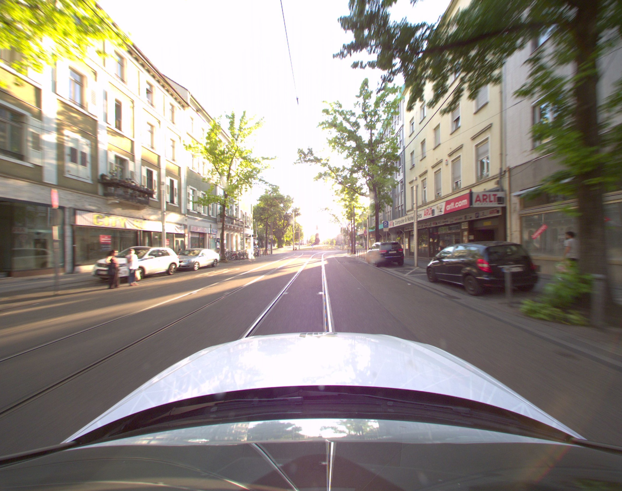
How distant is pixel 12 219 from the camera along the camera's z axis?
1193cm

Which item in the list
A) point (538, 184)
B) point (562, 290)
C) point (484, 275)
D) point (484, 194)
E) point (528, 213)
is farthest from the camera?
point (484, 194)

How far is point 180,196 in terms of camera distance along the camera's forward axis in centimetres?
2267

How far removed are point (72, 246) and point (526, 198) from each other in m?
19.6

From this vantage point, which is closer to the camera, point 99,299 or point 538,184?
point 538,184

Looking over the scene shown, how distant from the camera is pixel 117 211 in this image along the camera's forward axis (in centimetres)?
1536

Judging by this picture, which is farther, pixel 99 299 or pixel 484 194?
pixel 484 194

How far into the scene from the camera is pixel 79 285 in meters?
9.54

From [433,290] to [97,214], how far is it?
18281 mm

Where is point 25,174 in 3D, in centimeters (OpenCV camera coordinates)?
(-1338, -317, 1075)

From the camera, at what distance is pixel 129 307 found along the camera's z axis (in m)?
6.07

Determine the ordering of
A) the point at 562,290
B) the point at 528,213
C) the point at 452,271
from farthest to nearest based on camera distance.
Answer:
the point at 528,213 > the point at 452,271 > the point at 562,290

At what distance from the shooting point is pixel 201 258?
16.5 metres

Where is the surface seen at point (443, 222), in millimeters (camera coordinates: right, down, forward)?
(9836, -1672, 17875)

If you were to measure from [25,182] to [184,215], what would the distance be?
40.2ft

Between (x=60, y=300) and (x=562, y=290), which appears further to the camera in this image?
(x=60, y=300)

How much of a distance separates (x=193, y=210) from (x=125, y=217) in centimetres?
972

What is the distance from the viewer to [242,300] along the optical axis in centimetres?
658

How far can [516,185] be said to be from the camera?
11229 millimetres

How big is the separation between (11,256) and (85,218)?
11.6 feet

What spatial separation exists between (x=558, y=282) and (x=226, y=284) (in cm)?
976

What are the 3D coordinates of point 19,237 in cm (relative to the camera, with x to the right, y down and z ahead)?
(-1522, -34, 1196)

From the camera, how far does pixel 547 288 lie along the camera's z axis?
184 inches
